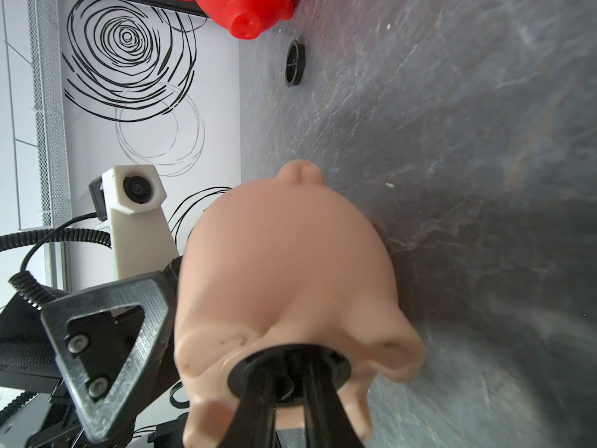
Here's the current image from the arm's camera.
Determine whether the spot at pixel [545, 217] or the spot at pixel [90, 423] is closer to the camera.
a) the spot at pixel [90, 423]
b) the spot at pixel [545, 217]
b

Does the spot at pixel [184, 215] lie beyond 300 millimetres of the camera?
a) Yes
b) No
a

Compute the norm of the vector from the spot at pixel [290, 128] to the spot at pixel [406, 36].
a) 155 millimetres
b) 287 millimetres
a

how far is it the spot at pixel [181, 185] to the spot at pixel [184, 215]
a) 116 millimetres
b) 23 millimetres
c) 39 millimetres
d) 67 millimetres
d

Compare the depth of the spot at pixel [181, 185] and the spot at pixel [406, 36]. Which is farther?
a) the spot at pixel [181, 185]
b) the spot at pixel [406, 36]
a

If you measured from the camera, would the spot at pixel [406, 164] or the spot at pixel [290, 128] be closer?
a) the spot at pixel [406, 164]
b) the spot at pixel [290, 128]
a

Work out how far the spot at pixel [90, 423] is from the spot at pixel [406, 164].
a) 110 millimetres
b) 68 millimetres
c) 178 millimetres
c

